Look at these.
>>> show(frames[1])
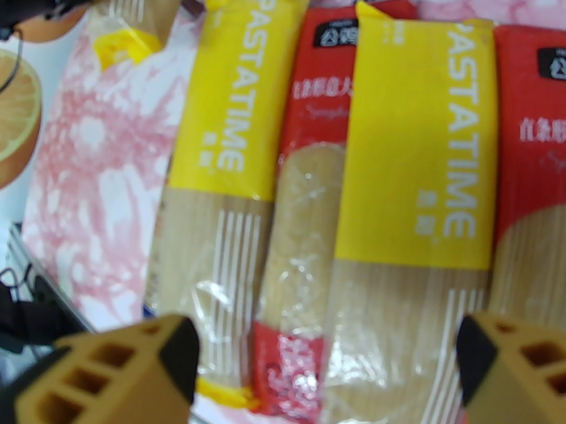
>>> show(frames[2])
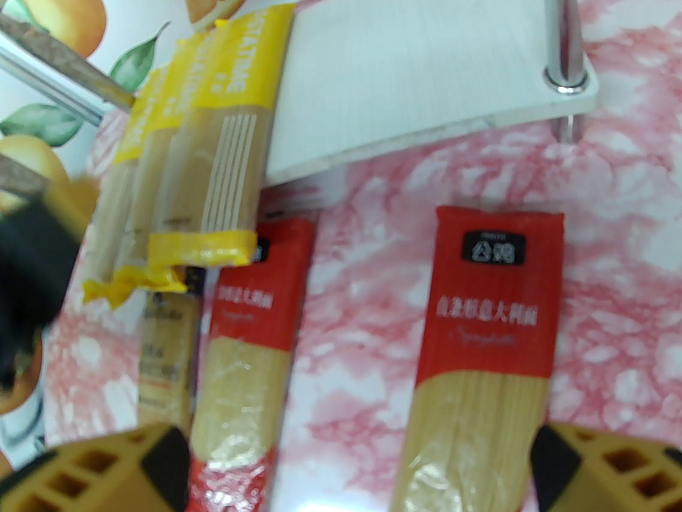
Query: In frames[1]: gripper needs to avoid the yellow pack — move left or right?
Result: left
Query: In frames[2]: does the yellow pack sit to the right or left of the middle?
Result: left
